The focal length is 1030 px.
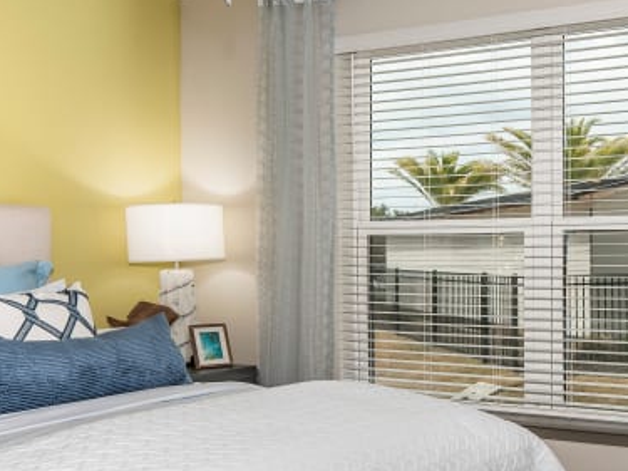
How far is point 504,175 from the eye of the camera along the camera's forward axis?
437 centimetres

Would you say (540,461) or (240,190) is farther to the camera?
(240,190)

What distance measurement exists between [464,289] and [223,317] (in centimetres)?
119

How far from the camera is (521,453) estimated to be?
2.72m

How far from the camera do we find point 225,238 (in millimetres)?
4933

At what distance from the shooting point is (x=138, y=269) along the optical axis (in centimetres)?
486

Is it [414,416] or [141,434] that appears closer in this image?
[141,434]

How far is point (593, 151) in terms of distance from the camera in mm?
4205

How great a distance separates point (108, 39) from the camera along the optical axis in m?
4.68

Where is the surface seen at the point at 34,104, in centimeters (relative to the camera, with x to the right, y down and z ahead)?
(-117, -54, 425)

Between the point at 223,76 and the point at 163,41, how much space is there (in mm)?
346

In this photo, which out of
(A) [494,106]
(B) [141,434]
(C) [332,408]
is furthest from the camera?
(A) [494,106]

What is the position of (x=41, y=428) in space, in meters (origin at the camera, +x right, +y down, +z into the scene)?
(-0.64, 0.45, 2.33)

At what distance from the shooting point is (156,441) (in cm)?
204

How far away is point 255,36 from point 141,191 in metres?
0.90

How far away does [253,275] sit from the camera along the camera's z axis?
491cm

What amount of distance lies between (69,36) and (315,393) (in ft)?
7.73

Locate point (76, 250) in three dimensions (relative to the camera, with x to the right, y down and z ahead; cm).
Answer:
(-105, 6, 446)

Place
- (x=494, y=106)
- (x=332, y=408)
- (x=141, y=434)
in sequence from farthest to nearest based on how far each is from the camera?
(x=494, y=106) → (x=332, y=408) → (x=141, y=434)

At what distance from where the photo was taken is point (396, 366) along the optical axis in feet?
15.1

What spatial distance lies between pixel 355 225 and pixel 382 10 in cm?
92

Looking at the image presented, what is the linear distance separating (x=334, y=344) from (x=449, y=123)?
106 centimetres

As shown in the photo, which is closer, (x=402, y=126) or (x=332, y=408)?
(x=332, y=408)
